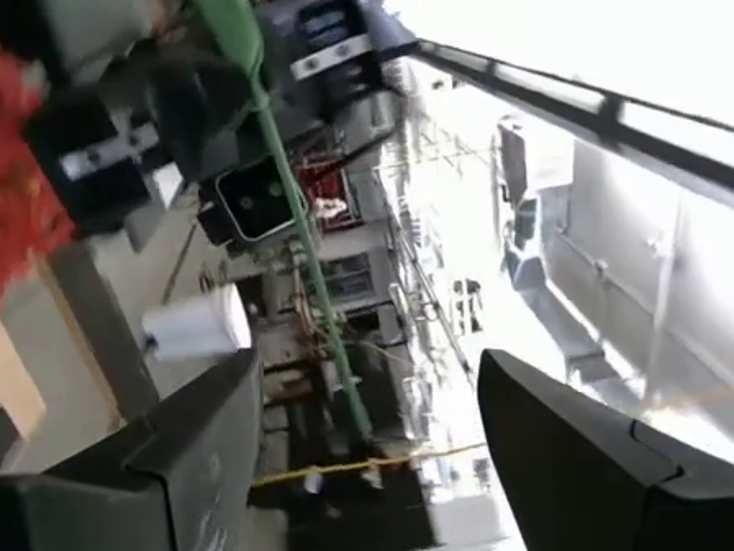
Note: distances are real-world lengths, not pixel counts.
1. need distance point (x=74, y=279) to point (x=213, y=450)
A rough figure will do.
Around 3.1 metres
2. What is the depth value of point (x=89, y=422)? A rough figure will do.
Around 2.6 metres
3. Let me know the depth of point (x=274, y=548). A rough figure will do.
Around 5.4 metres
